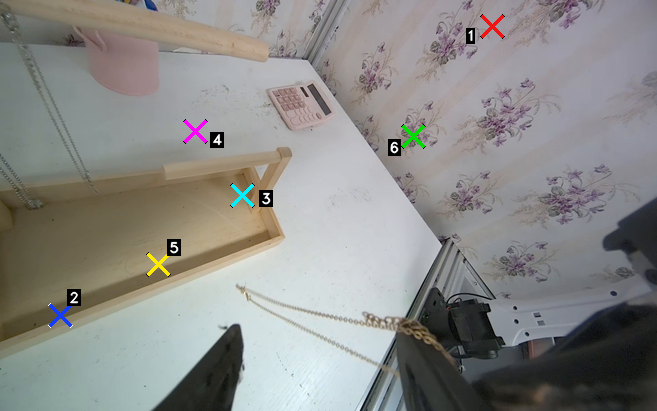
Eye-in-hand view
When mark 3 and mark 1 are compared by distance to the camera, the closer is mark 3.
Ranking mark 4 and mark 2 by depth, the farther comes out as mark 4.
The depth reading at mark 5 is 30 cm.
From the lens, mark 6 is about 70 cm away.
